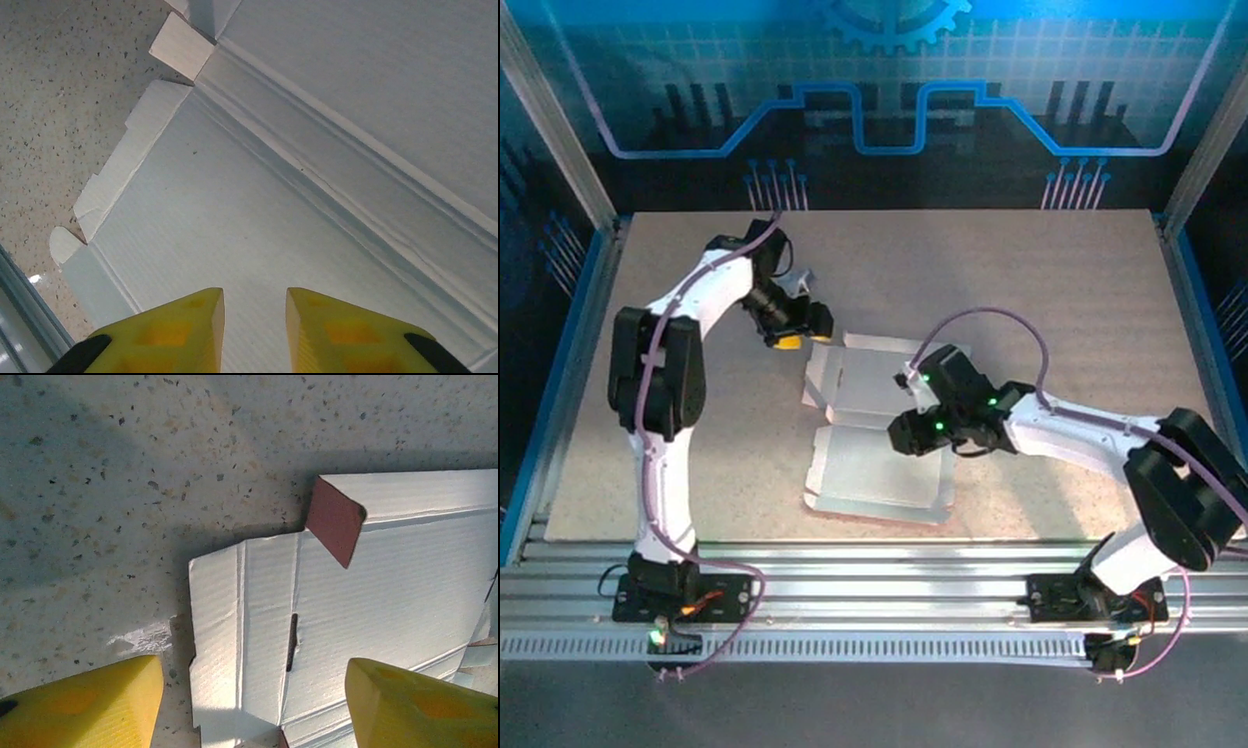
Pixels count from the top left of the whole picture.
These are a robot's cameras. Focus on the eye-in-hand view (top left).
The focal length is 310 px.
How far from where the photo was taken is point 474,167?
0.120 meters

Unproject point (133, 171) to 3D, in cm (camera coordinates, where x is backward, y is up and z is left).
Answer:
(-19.7, 1.2, 7.5)

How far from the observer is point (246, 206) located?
16.2 cm

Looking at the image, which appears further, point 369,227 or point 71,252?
point 71,252

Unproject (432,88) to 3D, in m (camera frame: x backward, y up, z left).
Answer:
(-0.128, 0.043, -0.077)

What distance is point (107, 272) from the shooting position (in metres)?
0.203

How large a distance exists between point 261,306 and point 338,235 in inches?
2.12

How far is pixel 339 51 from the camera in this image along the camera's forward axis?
145mm

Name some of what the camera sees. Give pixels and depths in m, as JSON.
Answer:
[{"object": "white panel", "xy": [234, 202], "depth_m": 0.165}]

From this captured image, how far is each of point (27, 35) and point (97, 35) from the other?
9.0 cm

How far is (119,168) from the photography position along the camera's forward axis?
20.3cm

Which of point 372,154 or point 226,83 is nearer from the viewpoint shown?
point 372,154

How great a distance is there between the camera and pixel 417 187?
128 millimetres

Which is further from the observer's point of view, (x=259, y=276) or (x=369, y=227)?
(x=259, y=276)

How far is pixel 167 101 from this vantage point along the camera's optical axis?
0.189 meters

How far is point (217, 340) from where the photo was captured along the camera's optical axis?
0.080 metres

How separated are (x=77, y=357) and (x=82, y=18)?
254 mm

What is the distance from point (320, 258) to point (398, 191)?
46 millimetres
